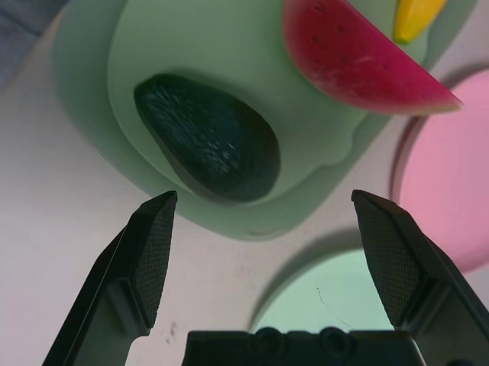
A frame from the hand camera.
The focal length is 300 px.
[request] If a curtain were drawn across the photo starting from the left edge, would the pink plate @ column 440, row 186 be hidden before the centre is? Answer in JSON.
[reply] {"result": "no"}
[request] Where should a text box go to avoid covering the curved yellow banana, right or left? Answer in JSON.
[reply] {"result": "left"}
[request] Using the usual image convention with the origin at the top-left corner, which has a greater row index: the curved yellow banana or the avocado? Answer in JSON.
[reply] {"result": "the avocado"}
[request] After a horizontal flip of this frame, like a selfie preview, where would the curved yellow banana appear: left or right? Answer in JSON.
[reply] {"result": "left"}
